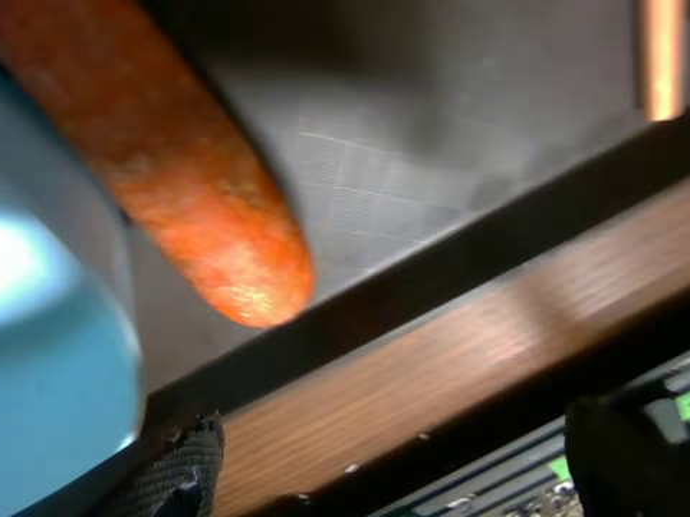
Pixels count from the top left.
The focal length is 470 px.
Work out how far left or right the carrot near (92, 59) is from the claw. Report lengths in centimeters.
4.5 centimeters left.
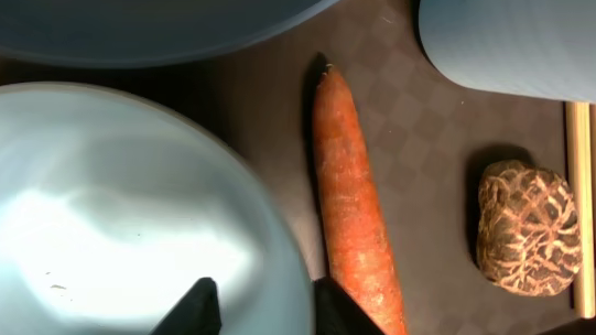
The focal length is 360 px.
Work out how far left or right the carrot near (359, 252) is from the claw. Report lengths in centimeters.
3.5 centimeters right.
